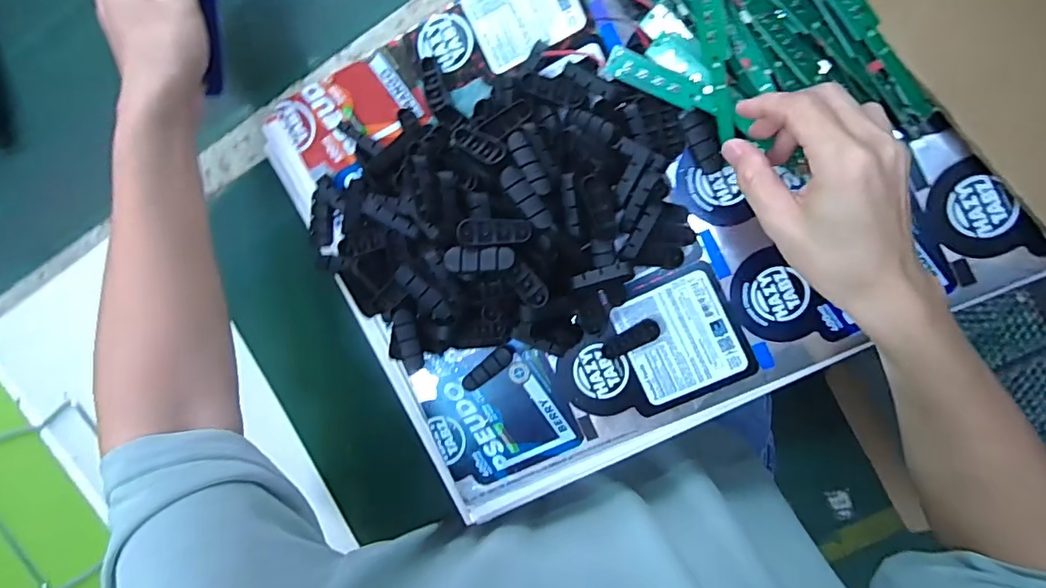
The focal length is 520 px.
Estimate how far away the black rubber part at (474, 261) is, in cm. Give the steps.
Edges: (443, 259), (515, 259)
Physical size ≈ 4.8 cm
Size in pixels = 515 - 443 = 72 px
Depth = focal length * physical size / size in pixels = 520 * 4.8 / 72 = 34.7 cm
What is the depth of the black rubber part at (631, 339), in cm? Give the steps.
Edges: (602, 354), (659, 325)
Physical size ≈ 5.0 cm
Size in pixels = sqrt((659 - 602)^2 + (354 - 325)^2) = 64 px
Depth = focal length * physical size / size in pixels = 520 * 5.0 / 64 = 40.6 cm
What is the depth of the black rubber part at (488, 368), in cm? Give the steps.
Edges: (465, 389), (512, 347)
Physical size ≈ 5.2 cm
Size in pixels = sqrt((512 - 465)^2 + (389 - 347)^2) = 63 px
Depth = focal length * physical size / size in pixels = 520 * 5.2 / 63 = 42.9 cm
